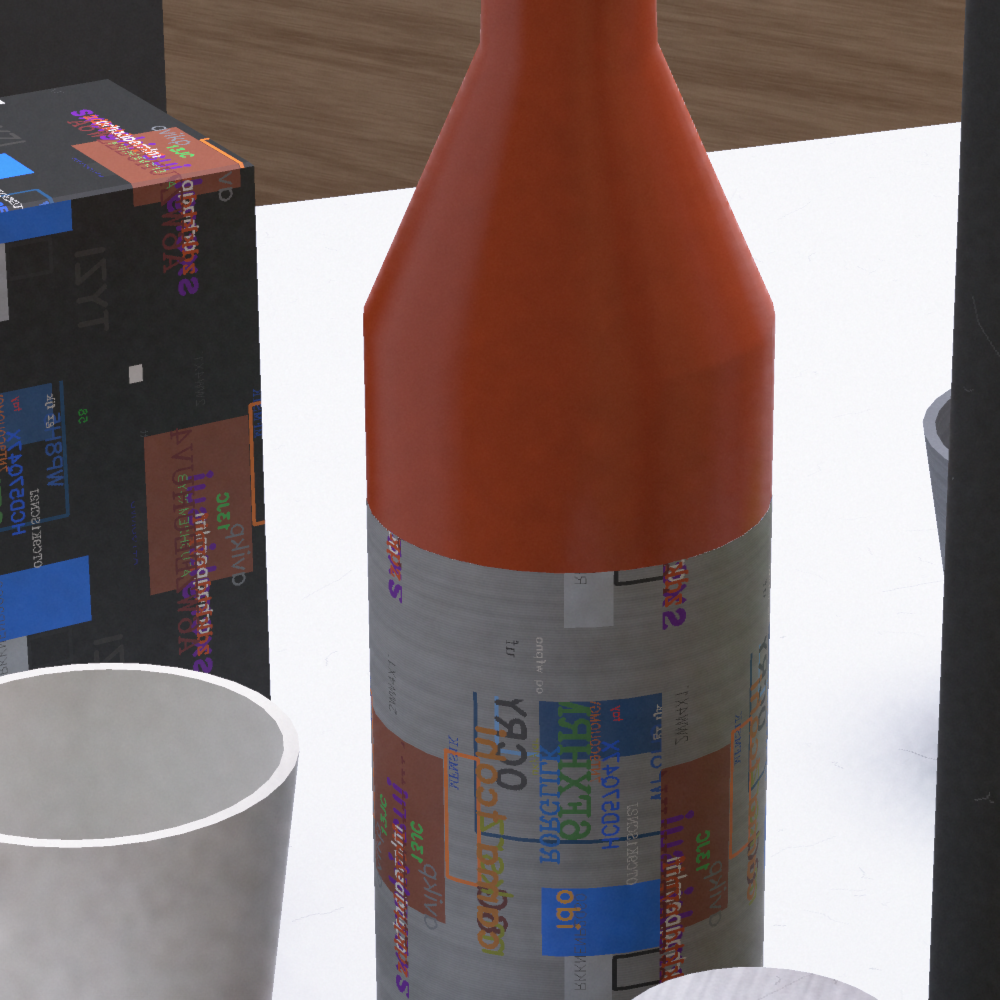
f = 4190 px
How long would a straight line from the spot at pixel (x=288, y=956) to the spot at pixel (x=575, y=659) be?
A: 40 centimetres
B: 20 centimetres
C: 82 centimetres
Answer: B
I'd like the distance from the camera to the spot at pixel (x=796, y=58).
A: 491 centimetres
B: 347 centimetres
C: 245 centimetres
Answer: B
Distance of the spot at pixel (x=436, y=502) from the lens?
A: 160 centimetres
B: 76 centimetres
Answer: B
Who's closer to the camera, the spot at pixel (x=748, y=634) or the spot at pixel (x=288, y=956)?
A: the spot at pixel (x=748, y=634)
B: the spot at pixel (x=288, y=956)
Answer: A
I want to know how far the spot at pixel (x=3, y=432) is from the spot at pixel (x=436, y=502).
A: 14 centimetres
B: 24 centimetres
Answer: A
